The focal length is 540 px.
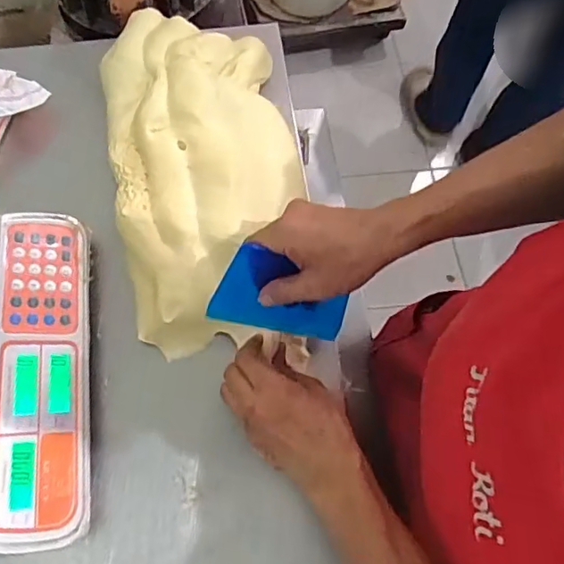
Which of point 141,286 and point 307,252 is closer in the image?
point 307,252

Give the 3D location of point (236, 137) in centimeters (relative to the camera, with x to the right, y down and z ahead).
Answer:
(-5.4, -17.2, 62.4)

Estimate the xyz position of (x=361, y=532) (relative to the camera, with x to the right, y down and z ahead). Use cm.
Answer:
(5.5, 18.0, 45.3)

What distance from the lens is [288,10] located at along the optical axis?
5.290ft

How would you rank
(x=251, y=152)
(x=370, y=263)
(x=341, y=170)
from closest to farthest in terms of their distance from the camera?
(x=370, y=263) < (x=251, y=152) < (x=341, y=170)

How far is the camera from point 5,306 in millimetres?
531

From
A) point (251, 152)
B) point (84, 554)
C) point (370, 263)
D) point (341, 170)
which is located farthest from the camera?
point (341, 170)

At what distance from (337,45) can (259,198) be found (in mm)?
1258

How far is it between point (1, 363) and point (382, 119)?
1.47m

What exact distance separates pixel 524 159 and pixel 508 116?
1241mm

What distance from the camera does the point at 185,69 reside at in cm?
62.8

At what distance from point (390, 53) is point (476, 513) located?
1620 mm

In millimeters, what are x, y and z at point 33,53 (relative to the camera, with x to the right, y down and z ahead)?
(-351, -323, 689)

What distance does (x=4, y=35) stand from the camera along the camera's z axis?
4.964 ft

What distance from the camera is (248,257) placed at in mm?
504

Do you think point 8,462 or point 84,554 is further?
point 84,554

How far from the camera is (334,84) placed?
1.70 metres

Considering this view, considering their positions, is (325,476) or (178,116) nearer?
(325,476)

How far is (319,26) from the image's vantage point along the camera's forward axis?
1647 millimetres

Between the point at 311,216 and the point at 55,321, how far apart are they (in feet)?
0.95

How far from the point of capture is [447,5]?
5.636ft

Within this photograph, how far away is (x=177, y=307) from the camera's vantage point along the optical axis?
588 mm

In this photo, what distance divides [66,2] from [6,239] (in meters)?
0.52
